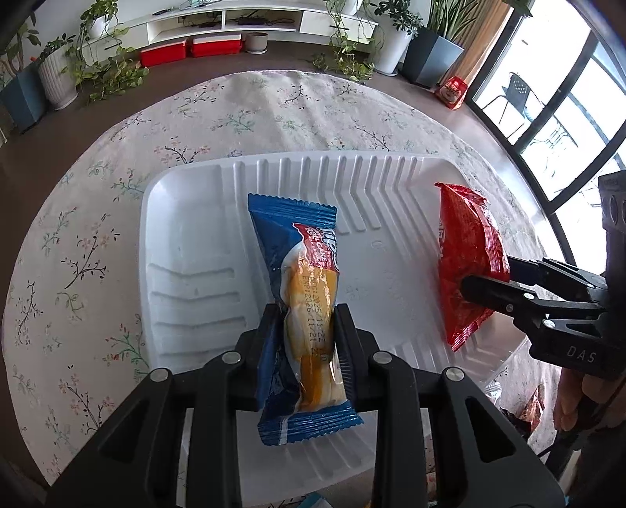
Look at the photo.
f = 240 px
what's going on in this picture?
a black gripper is reaching around a blue snack packet in a white tray on a round table, with a red packet near a second gripper on the right.
Please estimate how far the red snack packet seen at [463, 250] lies from the white ribbed tray seen at [188, 172]. Report lengths in cm. Just the number.
19.1
Depth of the red snack packet seen at [463, 250] from the viewer? Report lengths in cm. Just the number.
14.5
Please report the distance between the lens and the spot at pixel [328, 128]. Report lengths in cm. Just the number.
23.1
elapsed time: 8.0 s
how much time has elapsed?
8.0 s
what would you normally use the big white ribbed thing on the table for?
holding or carrying things
Estimate the distance from the camera to the white ribbed tray seen at [188, 172]. Report lengths in cm. Just the number.
13.7
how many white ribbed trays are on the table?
just one
